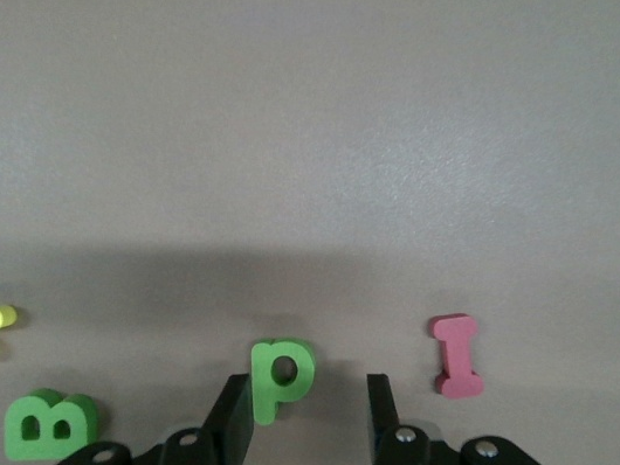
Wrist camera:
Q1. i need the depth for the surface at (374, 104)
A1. That's 7.1 in.

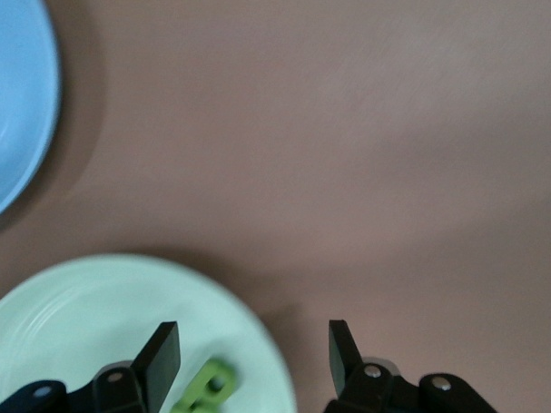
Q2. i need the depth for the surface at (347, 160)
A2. That's 8.4 in.

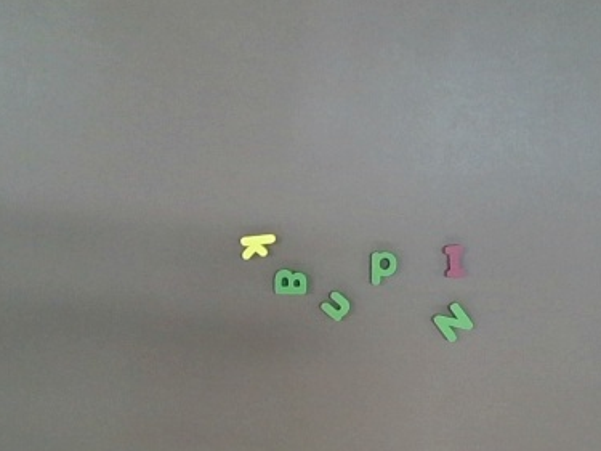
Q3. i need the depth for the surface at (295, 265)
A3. That's 24.2 in.

